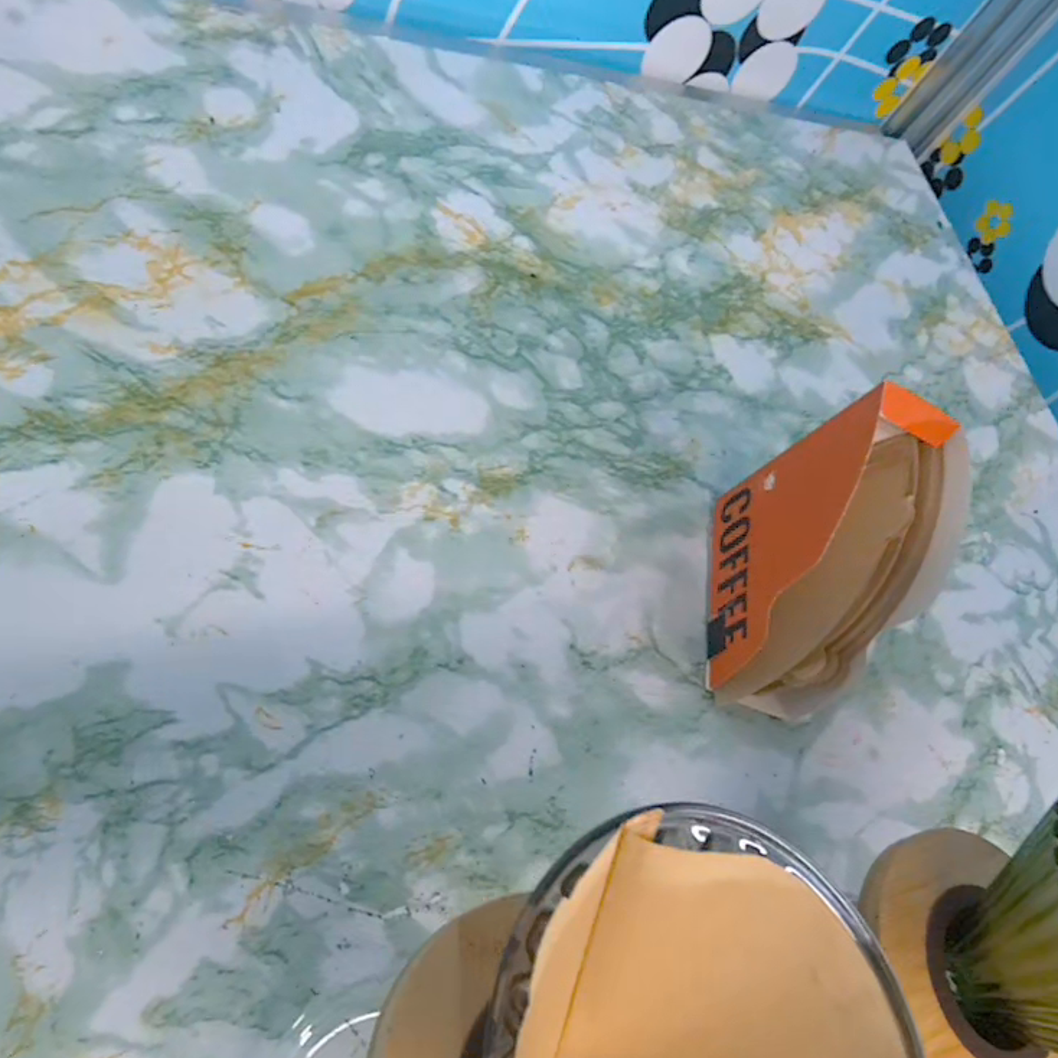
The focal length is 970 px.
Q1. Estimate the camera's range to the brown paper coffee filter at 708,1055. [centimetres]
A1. 22.9

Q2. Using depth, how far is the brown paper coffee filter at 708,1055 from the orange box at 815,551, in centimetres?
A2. 26.7

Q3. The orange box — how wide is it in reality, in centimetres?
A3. 9.9

